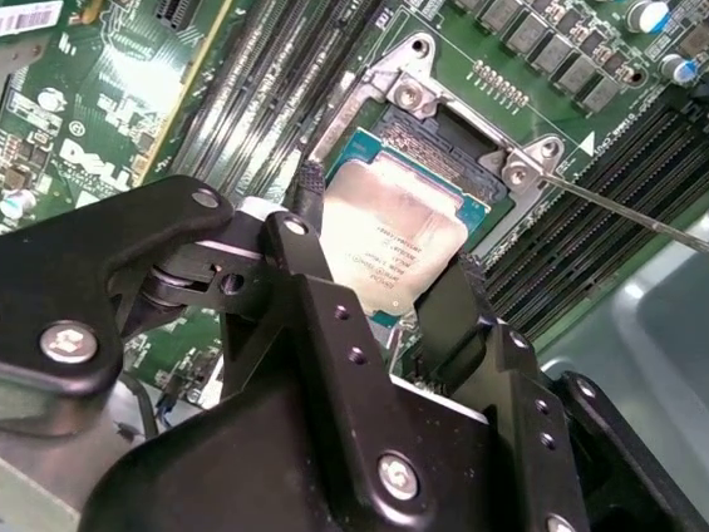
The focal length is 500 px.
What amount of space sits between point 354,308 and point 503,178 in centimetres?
10.4

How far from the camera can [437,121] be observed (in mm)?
167

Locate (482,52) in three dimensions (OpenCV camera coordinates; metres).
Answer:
(0.040, -0.066, 0.155)

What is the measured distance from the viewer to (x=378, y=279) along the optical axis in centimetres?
15.2

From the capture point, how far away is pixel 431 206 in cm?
14.0

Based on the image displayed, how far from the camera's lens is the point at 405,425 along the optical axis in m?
0.070

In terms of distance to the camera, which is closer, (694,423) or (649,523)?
(649,523)

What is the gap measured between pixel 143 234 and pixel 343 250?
0.070m

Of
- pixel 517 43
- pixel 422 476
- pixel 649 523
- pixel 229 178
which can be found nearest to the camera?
pixel 422 476

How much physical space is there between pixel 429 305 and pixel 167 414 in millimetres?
149

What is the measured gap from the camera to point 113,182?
0.181m

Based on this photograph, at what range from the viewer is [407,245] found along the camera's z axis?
14.6cm

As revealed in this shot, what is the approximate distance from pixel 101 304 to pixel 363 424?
0.039 m

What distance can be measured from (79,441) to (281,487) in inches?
1.02

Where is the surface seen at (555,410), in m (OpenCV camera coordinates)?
(0.038, 0.028, 0.095)

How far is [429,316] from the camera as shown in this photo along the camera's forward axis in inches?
5.81

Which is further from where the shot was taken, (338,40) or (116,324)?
(338,40)

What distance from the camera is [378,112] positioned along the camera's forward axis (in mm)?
165

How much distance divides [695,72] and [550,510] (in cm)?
14.6

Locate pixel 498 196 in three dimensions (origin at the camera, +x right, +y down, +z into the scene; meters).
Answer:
(0.051, -0.025, 0.177)

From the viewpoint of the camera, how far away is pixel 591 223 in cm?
18.2

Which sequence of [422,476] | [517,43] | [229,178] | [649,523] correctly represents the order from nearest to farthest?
1. [422,476]
2. [649,523]
3. [517,43]
4. [229,178]
